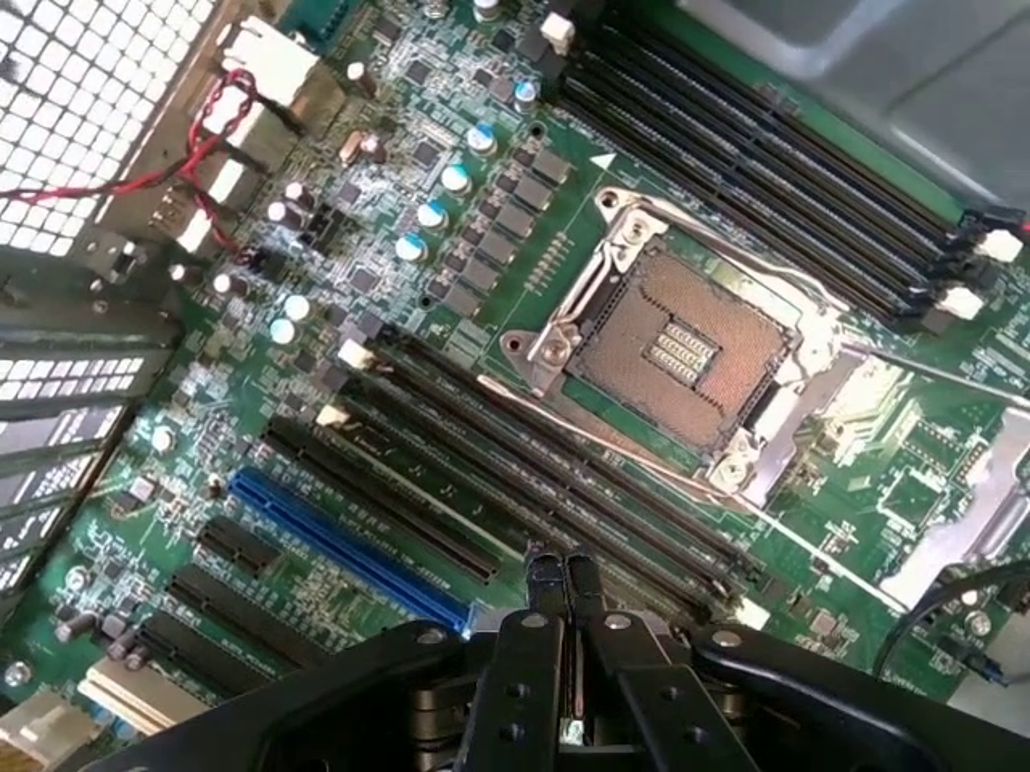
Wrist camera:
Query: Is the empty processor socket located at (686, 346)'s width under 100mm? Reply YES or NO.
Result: YES
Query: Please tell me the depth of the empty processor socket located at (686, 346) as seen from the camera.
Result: 209mm
